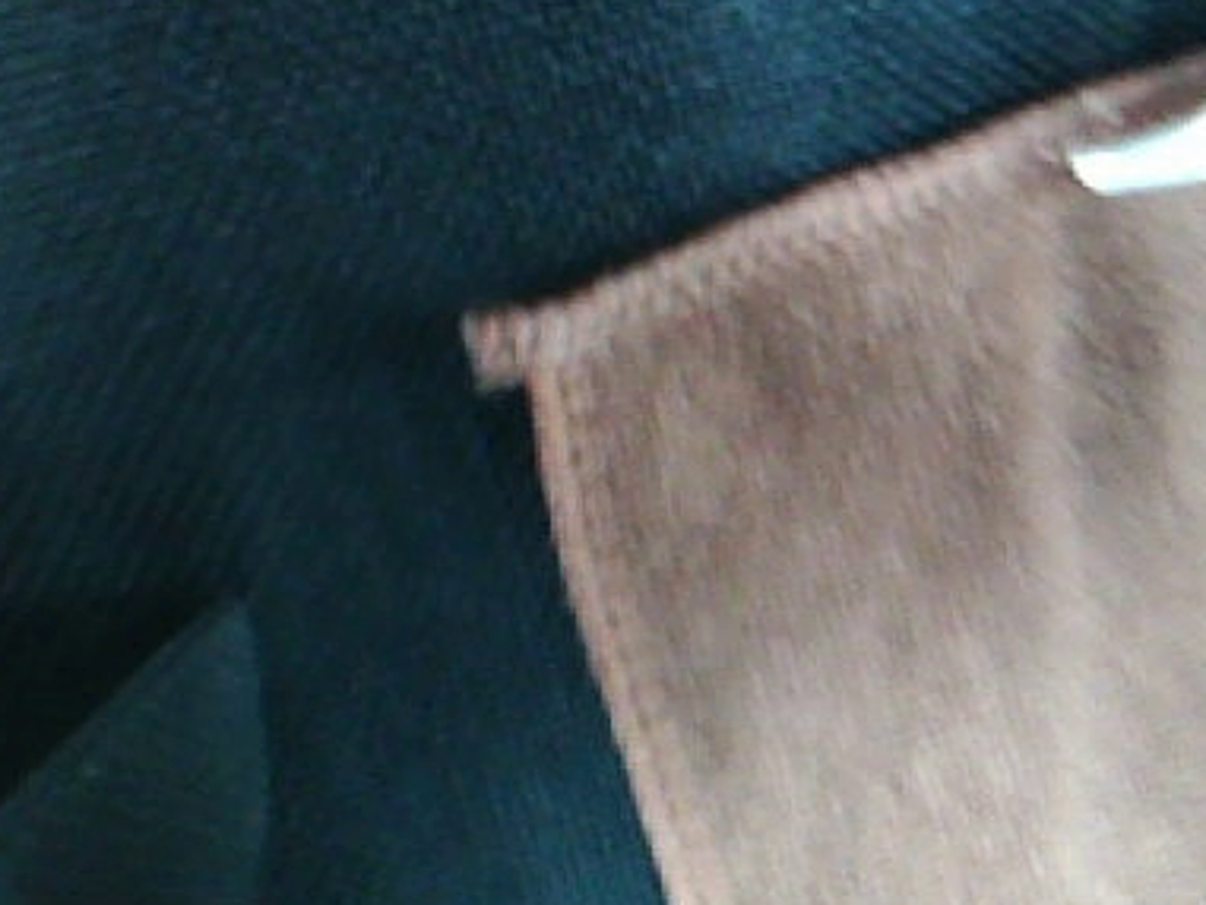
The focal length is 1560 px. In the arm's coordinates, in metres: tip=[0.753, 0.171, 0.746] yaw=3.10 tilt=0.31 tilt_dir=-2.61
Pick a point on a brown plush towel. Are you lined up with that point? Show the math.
Brown plush towel: at (951, 460)
Where the gripper would land: (728, 657)
Error right in the image ≈ 0.019 m
Error up in the image ≈ 0.016 m
Image right, in the arm's axes = (cos(yaw), sin(yaw)) = (cos(3.10), sin(3.10)) = (-0.999, 0.042)
Image up, in the arm's axes = (-sin(yaw), cos(yaw)) = (-0.042, -0.999)
Move = error right * image right + error up * image up = 0.019 * (-0.999, 0.042) + 0.016 * (-0.042, -0.999) = (-0.020, -0.015) m
New position = tip + move = (0.753, 0.171) + (-0.020, -0.015) = (0.733, 0.156) m
Distance to move = sqrt((-0.020)^2 + (-0.015)^2) = 0.025 m
Lined up (within 0.02 m)? 0.025 >= 0.02, so no
